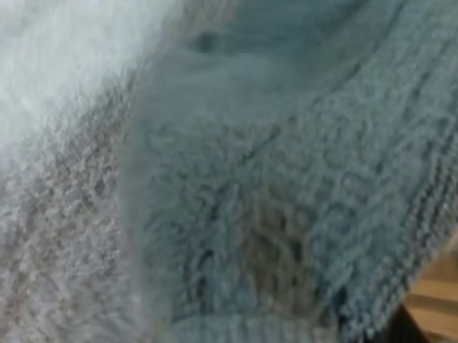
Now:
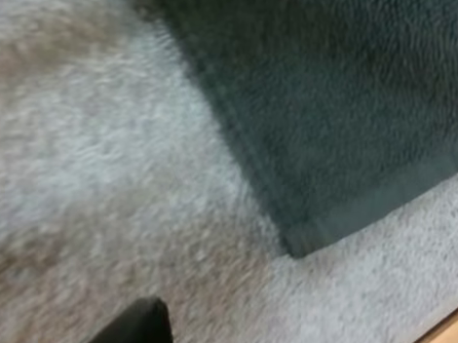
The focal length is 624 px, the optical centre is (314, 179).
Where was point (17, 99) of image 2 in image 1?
out of view
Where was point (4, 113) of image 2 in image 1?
out of view
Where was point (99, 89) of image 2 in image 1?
out of view
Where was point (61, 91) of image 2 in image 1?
out of view
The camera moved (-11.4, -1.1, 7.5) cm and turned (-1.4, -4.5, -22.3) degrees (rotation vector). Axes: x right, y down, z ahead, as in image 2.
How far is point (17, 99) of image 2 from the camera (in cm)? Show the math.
In image 1: out of view, so can't triangulate
Depth ≈ 16.8 cm
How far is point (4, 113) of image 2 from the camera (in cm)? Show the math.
In image 1: out of view, so can't triangulate
Depth ≈ 16.7 cm
